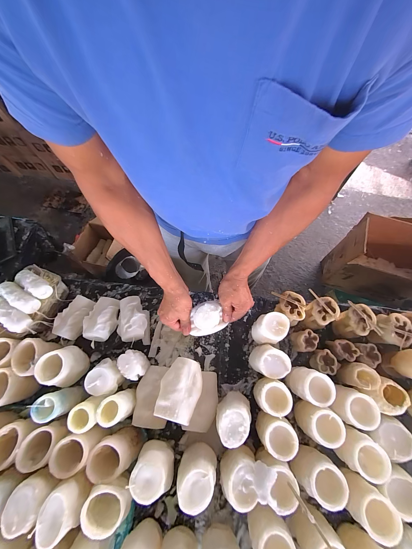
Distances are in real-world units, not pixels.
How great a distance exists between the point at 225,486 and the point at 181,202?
48.7cm

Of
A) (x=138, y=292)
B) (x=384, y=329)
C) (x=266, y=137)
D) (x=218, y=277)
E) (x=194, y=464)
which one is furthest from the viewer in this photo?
(x=218, y=277)

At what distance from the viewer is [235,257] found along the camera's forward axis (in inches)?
22.96

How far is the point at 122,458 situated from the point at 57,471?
0.389 ft

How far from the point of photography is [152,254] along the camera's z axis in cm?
41.5

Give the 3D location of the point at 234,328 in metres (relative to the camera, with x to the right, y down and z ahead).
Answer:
(0.075, 0.144, 0.551)

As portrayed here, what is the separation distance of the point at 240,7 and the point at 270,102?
0.175 ft

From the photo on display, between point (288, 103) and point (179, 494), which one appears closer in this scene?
point (288, 103)

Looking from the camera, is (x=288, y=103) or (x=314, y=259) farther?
(x=314, y=259)

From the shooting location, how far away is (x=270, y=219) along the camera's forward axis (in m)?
0.381

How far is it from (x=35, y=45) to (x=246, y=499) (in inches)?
23.84

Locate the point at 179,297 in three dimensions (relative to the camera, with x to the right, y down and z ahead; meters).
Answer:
(-0.059, 0.050, 0.452)

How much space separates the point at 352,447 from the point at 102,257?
1404mm

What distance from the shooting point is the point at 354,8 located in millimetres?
114

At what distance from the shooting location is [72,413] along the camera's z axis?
40.3cm

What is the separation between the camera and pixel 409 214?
4.597ft

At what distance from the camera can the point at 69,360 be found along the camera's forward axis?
44.9 cm

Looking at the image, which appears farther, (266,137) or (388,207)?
(388,207)

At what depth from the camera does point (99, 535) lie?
1.093ft

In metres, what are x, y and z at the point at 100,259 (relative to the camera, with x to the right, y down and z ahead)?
(-0.673, -0.094, 1.323)

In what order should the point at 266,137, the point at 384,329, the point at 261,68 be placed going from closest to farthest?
the point at 261,68 < the point at 266,137 < the point at 384,329

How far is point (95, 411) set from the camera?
0.409 metres

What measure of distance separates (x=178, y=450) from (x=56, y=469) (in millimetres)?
228
